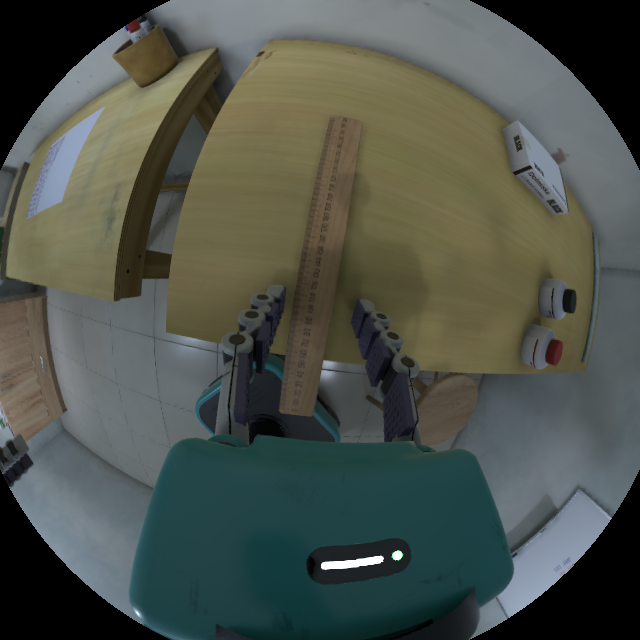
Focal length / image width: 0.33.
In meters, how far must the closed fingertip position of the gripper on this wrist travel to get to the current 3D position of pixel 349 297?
0.04

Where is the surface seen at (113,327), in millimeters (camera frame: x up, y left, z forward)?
(-46, 1257, 861)

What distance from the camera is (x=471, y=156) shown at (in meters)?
0.16

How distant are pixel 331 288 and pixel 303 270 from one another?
0.091ft

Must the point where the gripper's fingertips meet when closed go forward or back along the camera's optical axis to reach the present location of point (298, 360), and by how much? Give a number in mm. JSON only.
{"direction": "forward", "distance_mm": 36}

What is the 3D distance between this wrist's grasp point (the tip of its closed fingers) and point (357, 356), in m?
0.07

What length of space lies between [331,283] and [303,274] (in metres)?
0.03

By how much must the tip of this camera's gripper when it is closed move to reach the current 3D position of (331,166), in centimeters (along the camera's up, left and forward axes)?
(13.7, -1.0, 0.9)

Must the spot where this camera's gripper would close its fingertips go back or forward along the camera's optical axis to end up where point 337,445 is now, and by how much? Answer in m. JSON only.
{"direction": "back", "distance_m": 0.103}

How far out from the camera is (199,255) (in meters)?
0.17

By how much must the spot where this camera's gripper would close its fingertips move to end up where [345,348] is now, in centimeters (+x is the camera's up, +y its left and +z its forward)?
(-2.8, -2.3, 4.0)

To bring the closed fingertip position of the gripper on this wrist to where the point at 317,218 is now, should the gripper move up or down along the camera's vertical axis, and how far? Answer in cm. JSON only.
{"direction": "up", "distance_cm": 8.3}

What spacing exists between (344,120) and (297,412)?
0.30m

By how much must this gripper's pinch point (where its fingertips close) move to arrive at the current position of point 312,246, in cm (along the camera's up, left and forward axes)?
(5.9, 0.6, 2.0)

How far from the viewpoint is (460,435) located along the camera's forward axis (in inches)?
44.65

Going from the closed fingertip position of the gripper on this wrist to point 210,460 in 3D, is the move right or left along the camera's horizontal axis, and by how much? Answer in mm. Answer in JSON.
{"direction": "left", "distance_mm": 22}

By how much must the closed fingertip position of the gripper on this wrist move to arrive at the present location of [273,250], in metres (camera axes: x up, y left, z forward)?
(0.056, 0.040, 0.021)

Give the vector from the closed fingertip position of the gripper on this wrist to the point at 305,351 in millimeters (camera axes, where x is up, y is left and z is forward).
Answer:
(-30, 13, 35)

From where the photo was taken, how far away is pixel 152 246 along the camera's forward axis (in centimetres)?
81.9

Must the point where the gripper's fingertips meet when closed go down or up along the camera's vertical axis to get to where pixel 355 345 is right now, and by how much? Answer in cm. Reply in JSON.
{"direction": "down", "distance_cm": 2.6}
